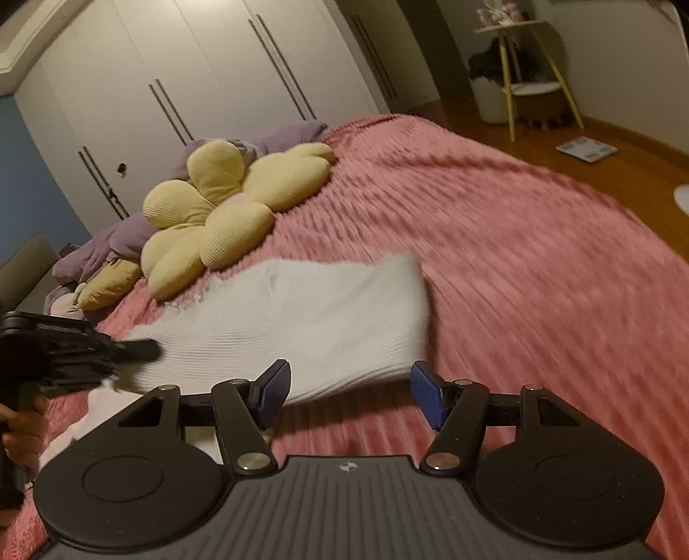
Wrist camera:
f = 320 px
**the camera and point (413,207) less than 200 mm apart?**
No

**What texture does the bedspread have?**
The bedspread has a ribbed, crinkled texture.

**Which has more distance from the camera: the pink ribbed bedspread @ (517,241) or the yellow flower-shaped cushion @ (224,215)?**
I'd go with the yellow flower-shaped cushion.

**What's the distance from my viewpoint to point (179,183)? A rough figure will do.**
Around 740 mm.

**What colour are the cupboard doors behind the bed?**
The cupboard doors are white.

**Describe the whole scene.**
This is a bedroom with a large bed, and a garment and several cushions are lying on it. Tall cupboards stand behind the bed, and a small table stands on the floor to the right. A gripper is in the foreground, and a hand holding another device is at the left edge.

